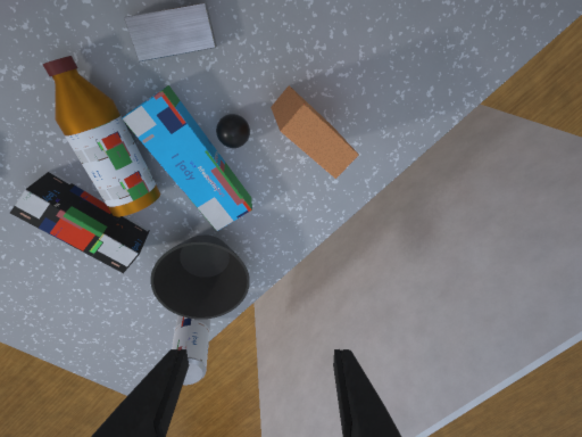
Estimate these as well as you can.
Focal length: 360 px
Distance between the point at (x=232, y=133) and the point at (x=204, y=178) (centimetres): 6.9
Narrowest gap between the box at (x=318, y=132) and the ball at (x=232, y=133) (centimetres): 3.4
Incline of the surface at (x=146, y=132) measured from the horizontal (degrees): 0
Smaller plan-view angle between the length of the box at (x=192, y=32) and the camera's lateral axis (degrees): 9
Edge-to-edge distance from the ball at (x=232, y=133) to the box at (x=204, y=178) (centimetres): 1.5
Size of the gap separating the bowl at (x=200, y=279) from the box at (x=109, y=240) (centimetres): 2.3
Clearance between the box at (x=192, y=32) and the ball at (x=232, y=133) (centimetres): 7.5
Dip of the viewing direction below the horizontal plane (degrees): 61
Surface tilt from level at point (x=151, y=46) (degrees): 0
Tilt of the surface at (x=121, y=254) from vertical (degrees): 90
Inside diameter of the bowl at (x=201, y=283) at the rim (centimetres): 12.9
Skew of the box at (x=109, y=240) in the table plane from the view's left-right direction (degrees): 43
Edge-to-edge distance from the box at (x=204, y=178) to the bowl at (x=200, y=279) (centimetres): 1.4
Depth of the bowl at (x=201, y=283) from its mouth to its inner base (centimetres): 6.3
